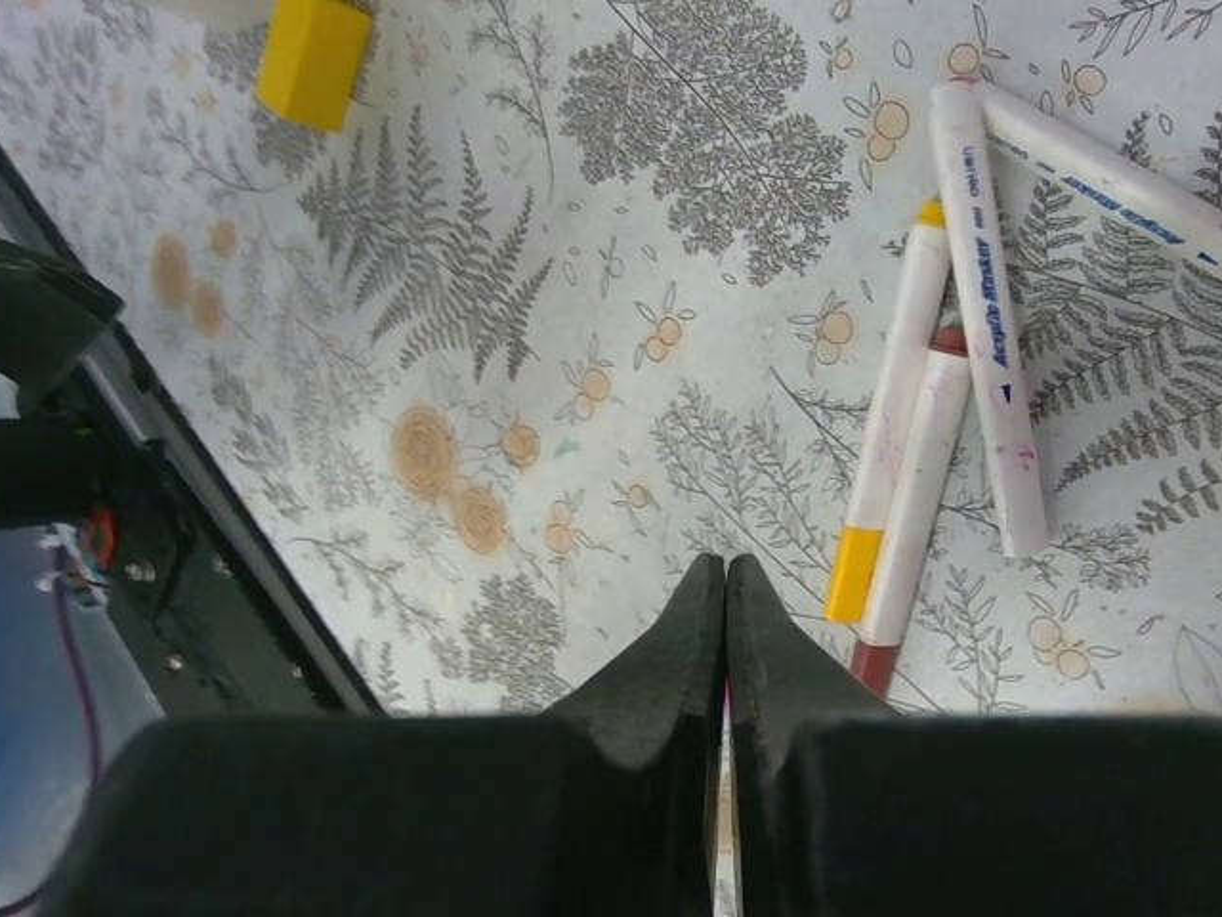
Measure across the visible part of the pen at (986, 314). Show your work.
Physical span ≈ 12.6 cm
Endpoints: (950, 82), (1024, 554)
Span in the image = √((1024 − 950)² + (554 − 82)²) = 478 px
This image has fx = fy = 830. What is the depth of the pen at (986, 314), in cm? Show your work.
Distance from the camera = focal length × physical span ÷ span in the image = 830 × 12.6 ÷ 478 = 21.9 cm
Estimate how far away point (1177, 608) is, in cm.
20.9
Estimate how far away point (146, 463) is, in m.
0.458
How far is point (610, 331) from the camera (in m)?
0.292
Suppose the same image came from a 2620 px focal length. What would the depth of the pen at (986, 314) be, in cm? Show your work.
Distance from the camera = focal length × physical span ÷ span in the image = 2620 × 12.6 ÷ 478 = 69.1 cm
